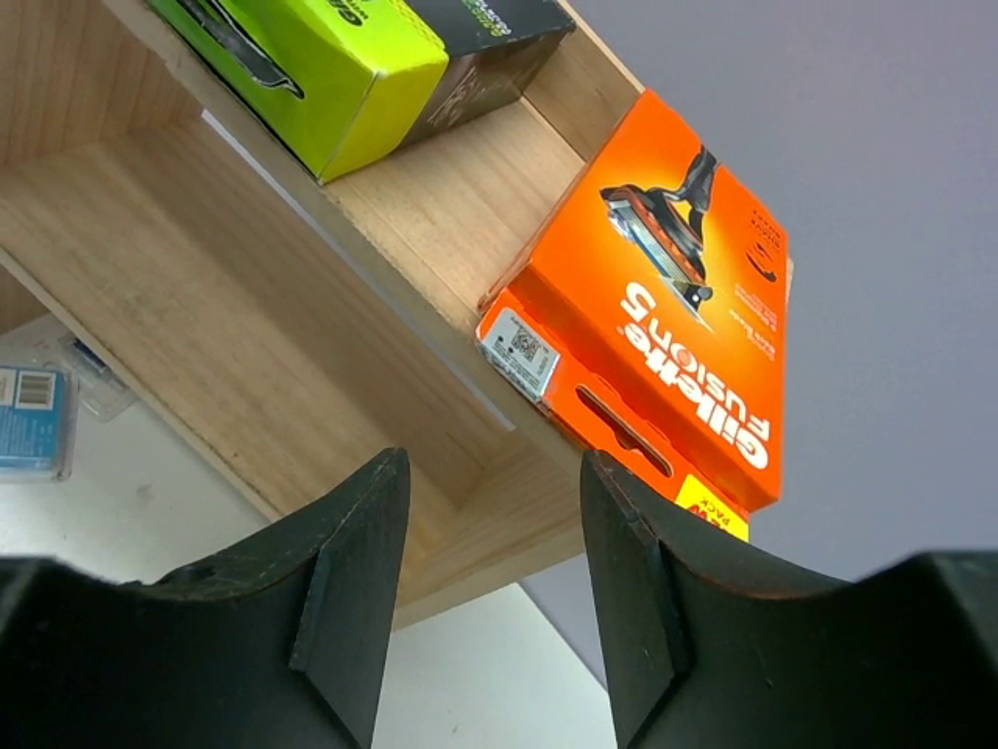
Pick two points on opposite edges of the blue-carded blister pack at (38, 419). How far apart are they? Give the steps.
Real size ≈ 9.2 cm
Opposite edges: (38, 369), (38, 479)
Size in the image = 479 − 369 = 110 px
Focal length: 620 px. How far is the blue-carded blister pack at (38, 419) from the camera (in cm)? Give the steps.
Depth = focal length × real size / size in the image = 620 × 9.2 / 110 = 51.9 cm
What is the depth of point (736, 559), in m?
0.08
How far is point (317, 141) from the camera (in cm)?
22.0
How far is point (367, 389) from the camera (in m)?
0.47
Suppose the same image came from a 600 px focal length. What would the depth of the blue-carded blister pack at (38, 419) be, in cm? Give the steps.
Depth = focal length × real size / size in the image = 600 × 9.2 / 110 = 50.2 cm
